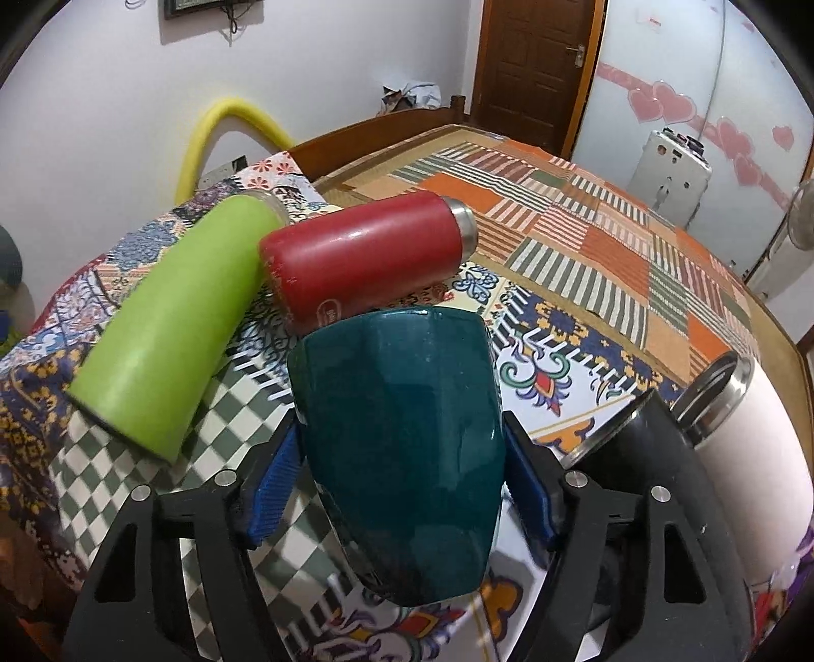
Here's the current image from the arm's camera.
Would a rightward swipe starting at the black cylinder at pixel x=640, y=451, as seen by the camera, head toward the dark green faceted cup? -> No.
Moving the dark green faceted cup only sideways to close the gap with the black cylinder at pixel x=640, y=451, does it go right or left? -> Right.
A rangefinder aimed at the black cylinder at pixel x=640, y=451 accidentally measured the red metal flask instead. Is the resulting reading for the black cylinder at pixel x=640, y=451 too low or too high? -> Too high.
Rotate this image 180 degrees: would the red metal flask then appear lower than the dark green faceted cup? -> Yes.
